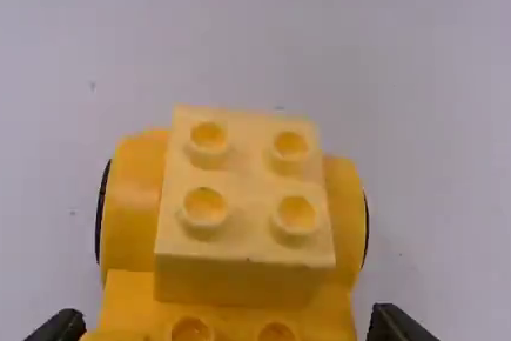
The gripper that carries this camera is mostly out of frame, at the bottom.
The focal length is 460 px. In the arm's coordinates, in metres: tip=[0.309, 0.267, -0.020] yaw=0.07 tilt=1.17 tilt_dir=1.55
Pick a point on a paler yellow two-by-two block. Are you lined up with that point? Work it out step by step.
Paler yellow two-by-two block: pixel (246, 274)
Going straight down, the gripper lands at: (232, 333)
Gap right in the picture: about -0.001 m
Gap up in the picture: about 0.005 m
Picture right, in the arm's axes = (cos(yaw), sin(yaw)) = (cos(0.07), sin(0.07)) = (0.998, 0.070)
Picture up, in the arm's axes = (-sin(yaw), cos(yaw)) = (-0.070, 0.998)
Move = gap right * picture right + gap up * picture up = -0.001 * (0.998, 0.070) + 0.005 * (-0.070, 0.998) = (-0.001, 0.005) m
Goal = tip + move = (0.309, 0.267) + (-0.001, 0.005) = (0.308, 0.272) m
Length of the move = sqrt((-0.001)^2 + 0.005^2) = 0.005 m
Lined up (within 0.02 m)? 0.005 < 0.02, so yes
